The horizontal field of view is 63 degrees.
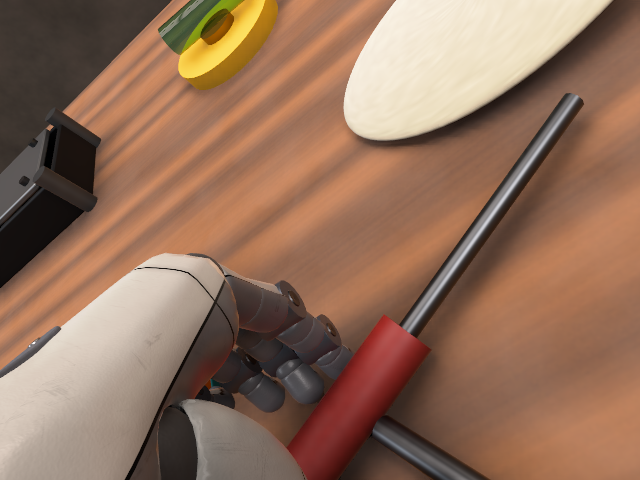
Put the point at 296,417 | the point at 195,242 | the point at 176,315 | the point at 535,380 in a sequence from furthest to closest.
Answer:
1. the point at 195,242
2. the point at 296,417
3. the point at 535,380
4. the point at 176,315

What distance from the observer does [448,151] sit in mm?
241

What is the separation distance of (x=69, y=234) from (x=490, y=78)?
1.256 ft

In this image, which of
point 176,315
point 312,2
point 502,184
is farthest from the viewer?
point 312,2

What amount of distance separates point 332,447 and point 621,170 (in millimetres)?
143

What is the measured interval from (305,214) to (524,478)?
0.165 meters

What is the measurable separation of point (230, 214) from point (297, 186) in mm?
53

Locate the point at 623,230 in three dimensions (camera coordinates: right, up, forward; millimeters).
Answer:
(103, 3, 177)

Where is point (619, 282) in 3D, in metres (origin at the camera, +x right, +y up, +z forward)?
(0.098, -0.014, 0.170)

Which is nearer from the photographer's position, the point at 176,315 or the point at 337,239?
the point at 176,315

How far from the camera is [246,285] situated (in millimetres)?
154

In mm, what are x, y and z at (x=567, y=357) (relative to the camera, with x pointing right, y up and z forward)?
(80, -38, 169)

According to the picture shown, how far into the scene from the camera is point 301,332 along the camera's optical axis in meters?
0.184

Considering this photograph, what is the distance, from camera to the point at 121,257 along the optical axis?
38.3cm

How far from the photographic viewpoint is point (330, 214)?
0.269 metres

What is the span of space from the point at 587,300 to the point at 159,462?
14.5 cm

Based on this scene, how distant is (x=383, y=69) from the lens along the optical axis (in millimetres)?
281

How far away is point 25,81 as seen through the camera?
2.550 m

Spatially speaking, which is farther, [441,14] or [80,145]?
[80,145]

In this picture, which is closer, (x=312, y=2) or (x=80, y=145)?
(x=312, y=2)

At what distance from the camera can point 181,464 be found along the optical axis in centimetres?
8.9

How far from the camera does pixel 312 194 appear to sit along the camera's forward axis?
28.5cm

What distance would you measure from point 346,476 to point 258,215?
0.158 meters
